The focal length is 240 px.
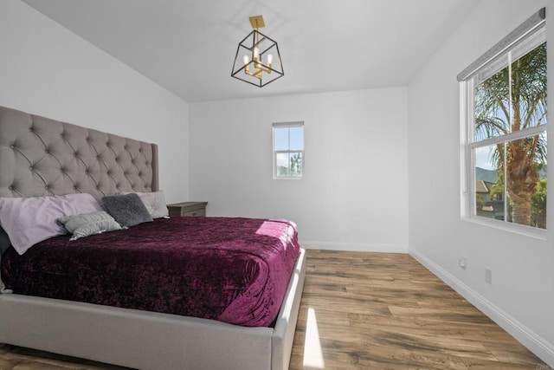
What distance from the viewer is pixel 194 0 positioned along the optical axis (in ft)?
5.73

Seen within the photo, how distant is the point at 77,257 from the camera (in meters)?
1.26

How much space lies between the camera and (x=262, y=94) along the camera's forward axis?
11.7 ft

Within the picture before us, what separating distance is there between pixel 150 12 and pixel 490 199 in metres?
3.05

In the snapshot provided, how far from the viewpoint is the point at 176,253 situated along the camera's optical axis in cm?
119

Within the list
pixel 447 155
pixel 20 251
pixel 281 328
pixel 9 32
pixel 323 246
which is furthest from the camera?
pixel 323 246

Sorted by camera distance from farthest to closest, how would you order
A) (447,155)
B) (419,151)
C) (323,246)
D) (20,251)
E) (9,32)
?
1. (323,246)
2. (419,151)
3. (447,155)
4. (9,32)
5. (20,251)

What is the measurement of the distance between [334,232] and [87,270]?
9.63 ft

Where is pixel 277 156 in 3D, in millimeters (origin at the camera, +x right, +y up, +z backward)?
(7, 449, -3715)

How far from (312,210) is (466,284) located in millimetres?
1952

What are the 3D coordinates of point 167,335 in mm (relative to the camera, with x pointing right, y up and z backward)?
(-521, -716, -1125)

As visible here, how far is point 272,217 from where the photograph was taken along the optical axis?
3.69m

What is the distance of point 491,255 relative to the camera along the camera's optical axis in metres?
1.71

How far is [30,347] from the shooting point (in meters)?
1.35

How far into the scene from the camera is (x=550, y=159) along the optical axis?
1.25 m

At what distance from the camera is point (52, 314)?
1264mm

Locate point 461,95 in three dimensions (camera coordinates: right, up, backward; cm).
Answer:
(164, 79, -210)

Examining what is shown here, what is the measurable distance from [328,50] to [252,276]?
234cm

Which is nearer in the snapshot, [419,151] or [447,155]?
[447,155]

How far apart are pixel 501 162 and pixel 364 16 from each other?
5.04 feet

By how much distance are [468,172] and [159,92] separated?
12.0 feet

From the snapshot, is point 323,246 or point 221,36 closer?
point 221,36
